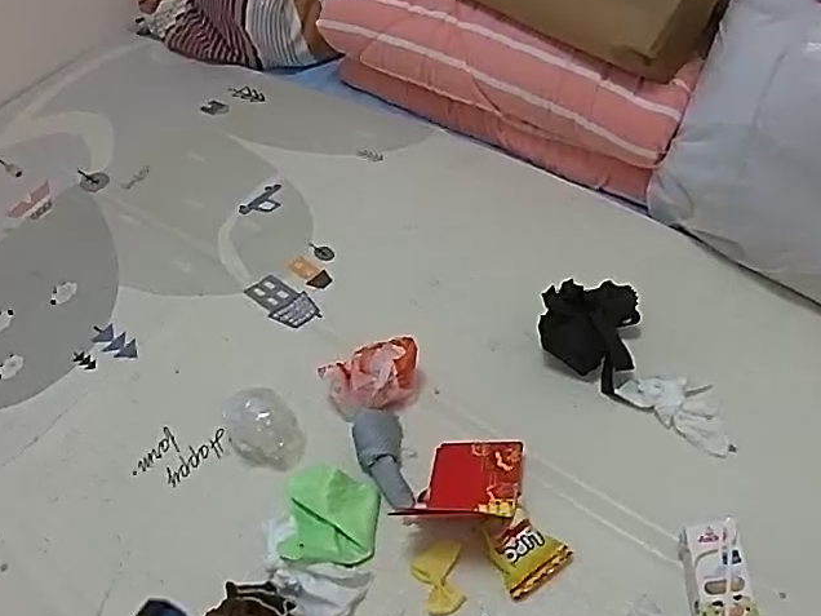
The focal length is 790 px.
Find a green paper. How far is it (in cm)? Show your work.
Pixel: (334, 512)
Edge pixels: (325, 560), (338, 469)
Size in the image = √((338 - 325)² + (560 - 469)²) = 92 px
Actual size ≈ 8.7 cm
Distance from the camera = focal length · actual size / size in the image = 790 · 8.7 / 92 = 74.7 cm
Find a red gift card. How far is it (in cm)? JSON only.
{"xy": [479, 475], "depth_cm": 73.7}
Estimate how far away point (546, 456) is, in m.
0.782
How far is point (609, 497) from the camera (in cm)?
75.2
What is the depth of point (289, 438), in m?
0.767
